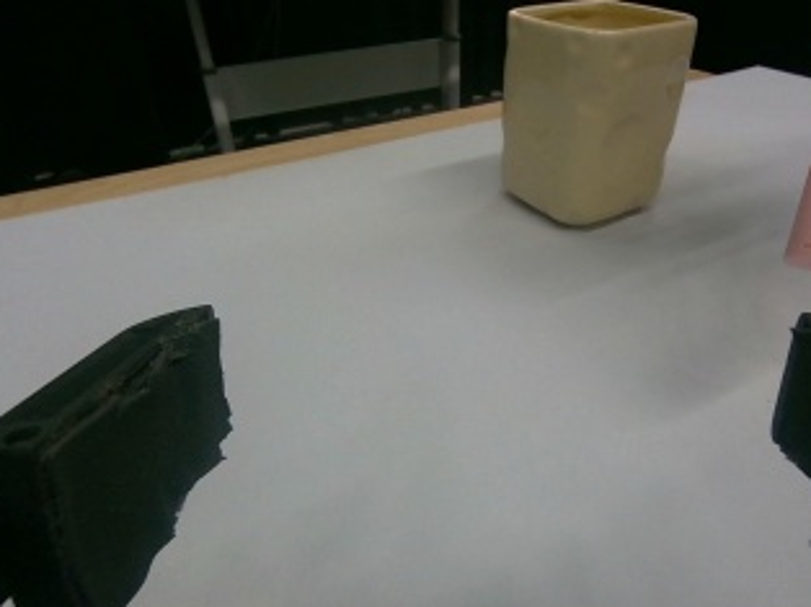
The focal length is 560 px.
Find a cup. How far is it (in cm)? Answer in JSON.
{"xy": [597, 65], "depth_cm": 27.8}
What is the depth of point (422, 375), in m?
0.242
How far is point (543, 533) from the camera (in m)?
0.183
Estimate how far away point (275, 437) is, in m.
0.215
